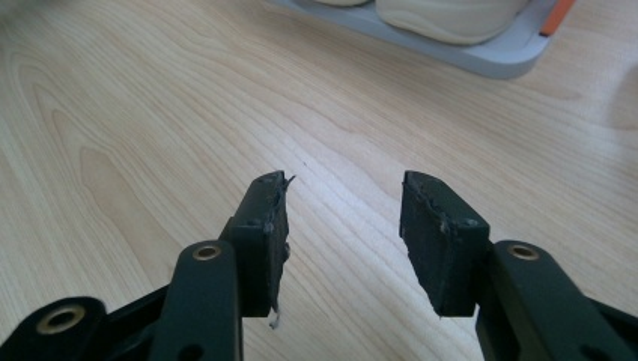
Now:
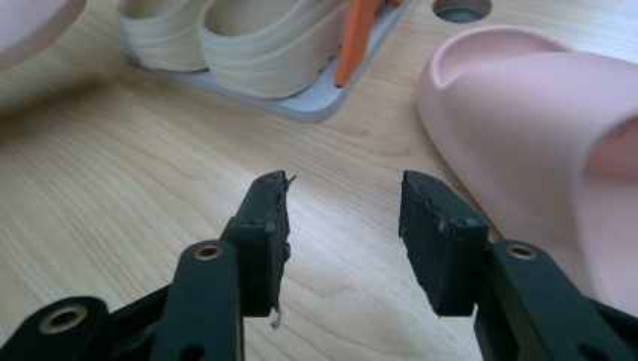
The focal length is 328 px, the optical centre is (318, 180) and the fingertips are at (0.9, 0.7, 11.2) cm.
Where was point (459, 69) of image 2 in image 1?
out of view
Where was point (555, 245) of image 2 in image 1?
out of view
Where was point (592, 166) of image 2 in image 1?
out of view
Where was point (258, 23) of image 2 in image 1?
out of view
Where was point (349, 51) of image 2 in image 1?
out of view
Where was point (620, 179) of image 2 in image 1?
out of view
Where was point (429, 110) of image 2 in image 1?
out of view
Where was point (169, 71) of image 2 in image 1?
[313, 3]
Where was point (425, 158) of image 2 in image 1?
out of view
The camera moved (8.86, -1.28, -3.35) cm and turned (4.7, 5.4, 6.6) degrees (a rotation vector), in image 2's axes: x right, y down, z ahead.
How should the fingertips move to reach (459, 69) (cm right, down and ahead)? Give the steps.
In image 1: out of view, so can't triangulate
Estimated depth ≈ 20.8 cm
Right of the camera = (x − centre x) × depth / focal length = (459 − 318) × 20.8 / 328 = 8.9 cm
Down from the camera = (y − centre y) × depth / focal length = (69 − 180) × 20.8 / 328 = -7.0 cm
From the fingertips = (right, down, depth) − fingertips = (8.9, -7.0, 20.8) − (0.9, 0.7, 11.2) = (8.0, -7.7, 9.6) cm
Would the fingertips close on that exact spot? no
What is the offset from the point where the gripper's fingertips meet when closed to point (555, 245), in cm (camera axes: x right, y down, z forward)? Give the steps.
In image 1: out of view, so can't triangulate
Estimated depth ≈ 14.6 cm
Right of the camera ≈ 10.7 cm
Down from the camera ≈ 3.0 cm
From the fingertips = (right, down, depth) − fingertips = (10.7, 3.0, 14.6) − (0.9, 0.7, 11.2) = (9.8, 2.3, 3.4) cm
Would the fingertips close on that exact spot? no
